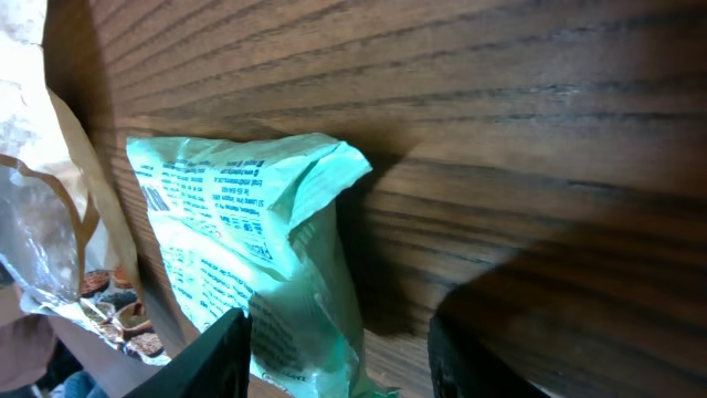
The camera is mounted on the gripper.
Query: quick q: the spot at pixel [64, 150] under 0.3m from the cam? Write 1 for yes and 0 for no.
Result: 1
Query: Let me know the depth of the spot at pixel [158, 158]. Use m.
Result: ~0.120m
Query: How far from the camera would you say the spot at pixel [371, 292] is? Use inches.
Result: ~4.2in
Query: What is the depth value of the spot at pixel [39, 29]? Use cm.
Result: ~14.2cm
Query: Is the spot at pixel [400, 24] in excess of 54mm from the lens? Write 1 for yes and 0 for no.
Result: 1
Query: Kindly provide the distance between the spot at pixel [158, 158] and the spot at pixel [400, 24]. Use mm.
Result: ~90mm
